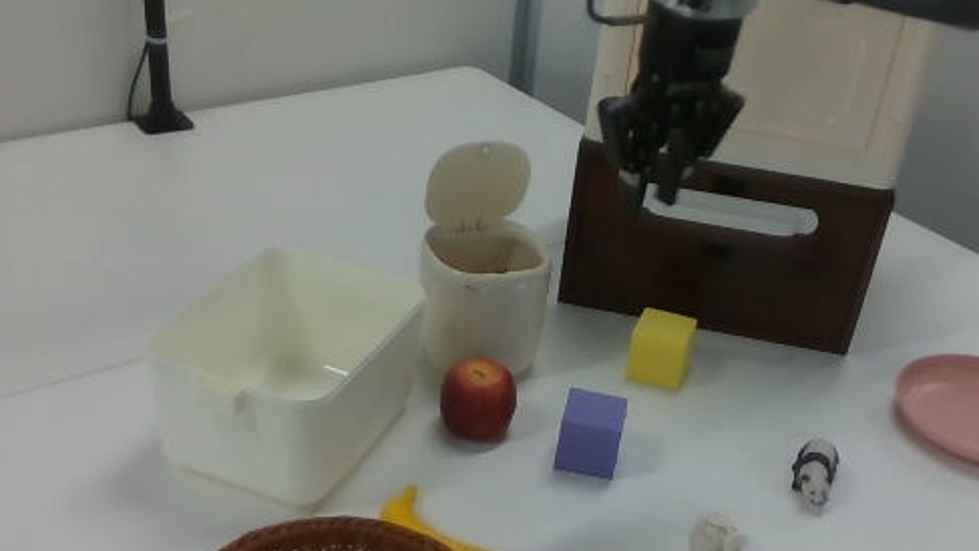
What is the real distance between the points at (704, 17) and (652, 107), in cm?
8.4
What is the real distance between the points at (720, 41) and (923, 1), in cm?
26.8
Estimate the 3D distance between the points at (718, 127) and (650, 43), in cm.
11.3
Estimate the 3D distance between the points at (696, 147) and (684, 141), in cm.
1.5
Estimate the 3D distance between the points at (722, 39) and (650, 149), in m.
0.11
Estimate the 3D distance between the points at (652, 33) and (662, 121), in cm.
7.2
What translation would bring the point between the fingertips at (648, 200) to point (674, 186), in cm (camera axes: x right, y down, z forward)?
2.1, -1.1, -1.0
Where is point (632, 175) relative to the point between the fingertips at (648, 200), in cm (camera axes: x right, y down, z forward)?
-1.8, -1.5, -3.5
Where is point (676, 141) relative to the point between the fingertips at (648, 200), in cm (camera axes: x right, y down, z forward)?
2.2, -4.7, -1.7
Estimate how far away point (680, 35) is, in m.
0.93
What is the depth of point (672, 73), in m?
0.95
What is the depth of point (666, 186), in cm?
105.8
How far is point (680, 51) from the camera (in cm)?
93.8
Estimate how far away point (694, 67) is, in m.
0.94
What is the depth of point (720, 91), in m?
1.00
